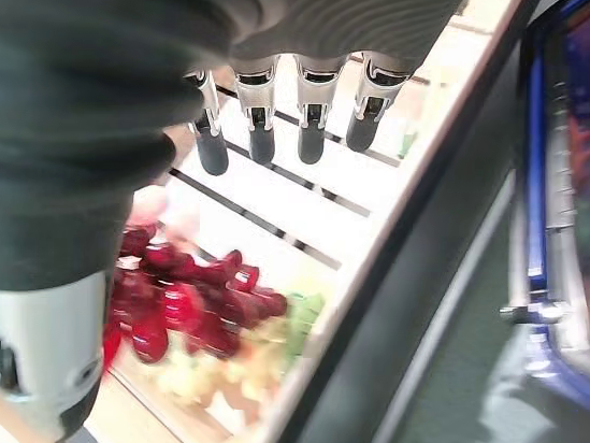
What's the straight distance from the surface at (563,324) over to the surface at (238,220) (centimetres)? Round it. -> Roughly 35 cm
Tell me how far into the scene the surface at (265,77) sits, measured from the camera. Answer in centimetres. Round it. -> Roughly 13 cm
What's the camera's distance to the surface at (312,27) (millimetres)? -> Roughly 75 mm
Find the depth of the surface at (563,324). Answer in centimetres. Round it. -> Roughly 24 cm
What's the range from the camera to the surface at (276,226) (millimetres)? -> Roughly 436 mm
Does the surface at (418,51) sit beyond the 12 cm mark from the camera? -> No
